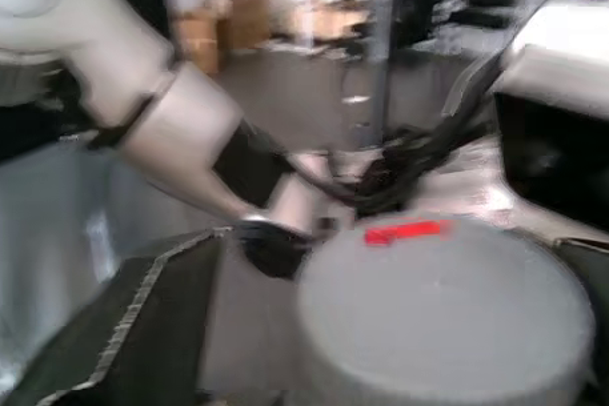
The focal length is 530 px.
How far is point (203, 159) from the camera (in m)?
0.267
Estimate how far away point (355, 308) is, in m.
0.091
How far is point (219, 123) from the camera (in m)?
0.273
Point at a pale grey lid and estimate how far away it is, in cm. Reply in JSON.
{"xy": [448, 338], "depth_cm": 8.1}
